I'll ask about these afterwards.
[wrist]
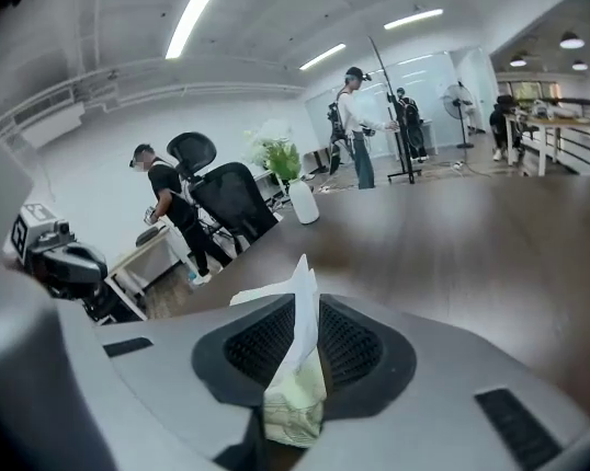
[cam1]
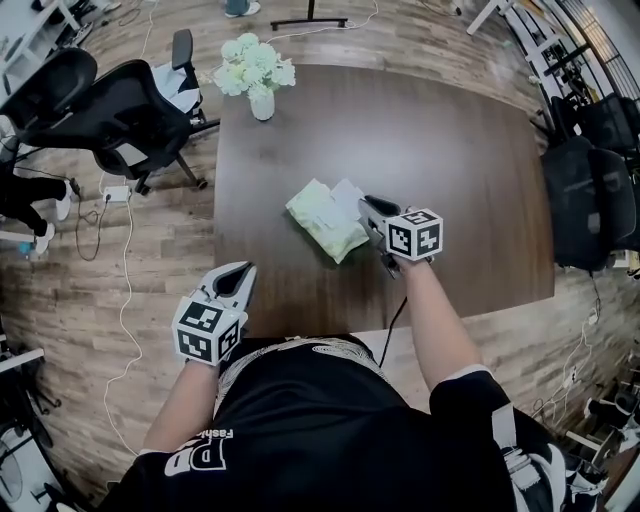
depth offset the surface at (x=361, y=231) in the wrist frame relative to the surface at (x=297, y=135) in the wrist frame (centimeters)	-403
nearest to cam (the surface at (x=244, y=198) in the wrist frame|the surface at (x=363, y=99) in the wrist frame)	surface at (x=244, y=198) in the wrist frame
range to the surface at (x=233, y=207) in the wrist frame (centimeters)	85
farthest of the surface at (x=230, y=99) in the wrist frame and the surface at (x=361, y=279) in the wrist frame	surface at (x=230, y=99) in the wrist frame
